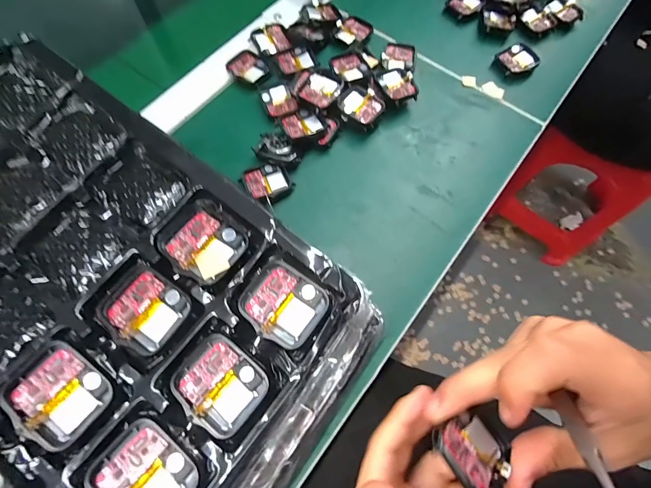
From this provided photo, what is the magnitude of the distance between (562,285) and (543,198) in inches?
12.13

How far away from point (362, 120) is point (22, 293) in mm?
295

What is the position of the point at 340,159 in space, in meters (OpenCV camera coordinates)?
(0.015, -0.085, 0.342)

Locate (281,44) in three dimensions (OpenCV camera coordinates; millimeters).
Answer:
(-50, -227, 387)

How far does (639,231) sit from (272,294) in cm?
187.8

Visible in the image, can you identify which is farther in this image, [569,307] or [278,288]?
[569,307]

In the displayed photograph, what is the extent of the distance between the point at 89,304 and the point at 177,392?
6.8 centimetres

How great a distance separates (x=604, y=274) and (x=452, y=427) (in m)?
1.228

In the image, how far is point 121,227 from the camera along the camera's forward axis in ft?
0.654

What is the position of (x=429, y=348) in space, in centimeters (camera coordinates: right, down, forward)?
(29.6, 29.8, 97.5)

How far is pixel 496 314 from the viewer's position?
1020 mm

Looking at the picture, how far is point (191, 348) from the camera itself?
0.587 feet

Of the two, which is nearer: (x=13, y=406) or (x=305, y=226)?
(x=13, y=406)

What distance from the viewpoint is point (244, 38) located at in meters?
0.387

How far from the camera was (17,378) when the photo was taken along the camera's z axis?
16.4 centimetres

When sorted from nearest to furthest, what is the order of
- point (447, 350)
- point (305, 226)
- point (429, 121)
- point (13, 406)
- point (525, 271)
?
point (13, 406) < point (305, 226) < point (429, 121) < point (447, 350) < point (525, 271)

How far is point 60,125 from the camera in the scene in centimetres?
21.9

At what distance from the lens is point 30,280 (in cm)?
19.0

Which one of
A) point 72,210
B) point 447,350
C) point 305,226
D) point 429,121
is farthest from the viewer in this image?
point 447,350

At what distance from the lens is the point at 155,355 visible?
0.176 metres

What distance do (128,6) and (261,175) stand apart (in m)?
0.594

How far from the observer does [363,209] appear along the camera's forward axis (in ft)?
1.077

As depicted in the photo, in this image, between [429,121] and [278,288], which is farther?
[429,121]
